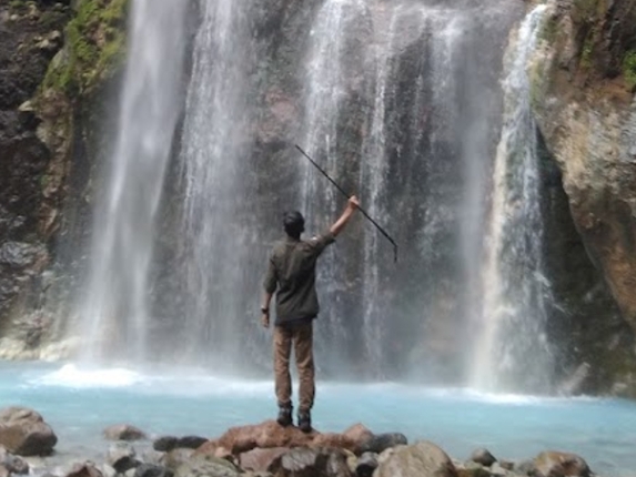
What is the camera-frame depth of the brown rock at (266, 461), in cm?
641.8
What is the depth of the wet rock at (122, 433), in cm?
810.2
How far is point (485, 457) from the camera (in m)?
6.828
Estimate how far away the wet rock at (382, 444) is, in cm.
719.5
